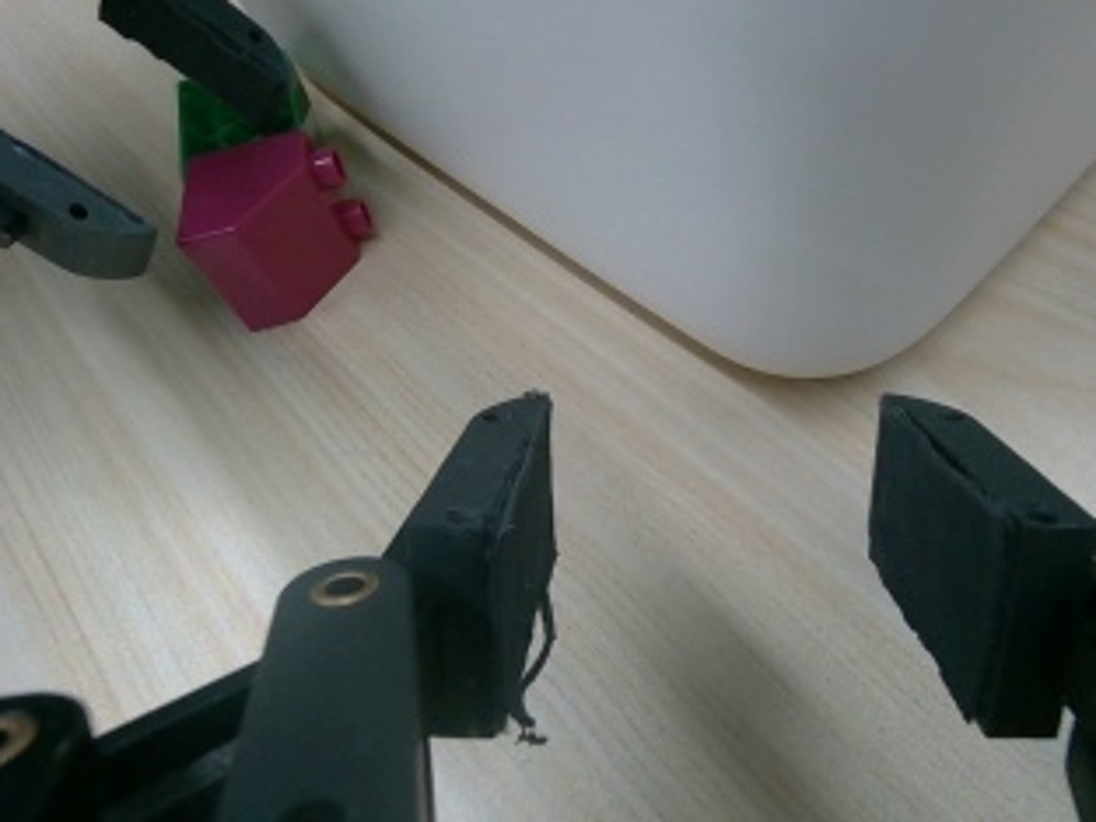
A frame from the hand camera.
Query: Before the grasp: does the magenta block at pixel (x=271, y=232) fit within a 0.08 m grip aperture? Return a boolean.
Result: true
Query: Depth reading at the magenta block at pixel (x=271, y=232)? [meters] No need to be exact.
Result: 0.18 m
